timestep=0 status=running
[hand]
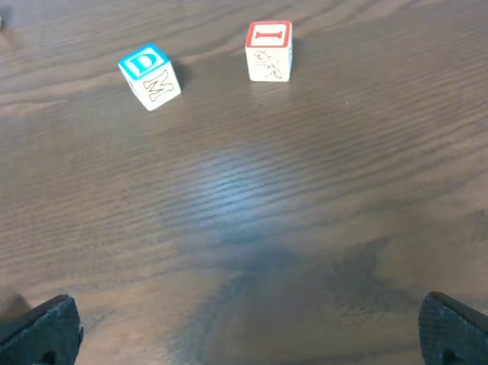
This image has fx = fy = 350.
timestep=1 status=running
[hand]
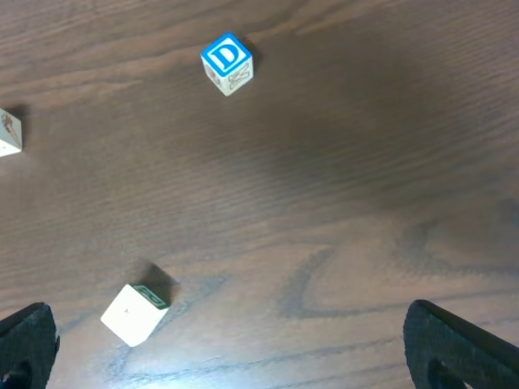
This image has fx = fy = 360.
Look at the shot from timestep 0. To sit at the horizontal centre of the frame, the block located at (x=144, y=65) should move right.
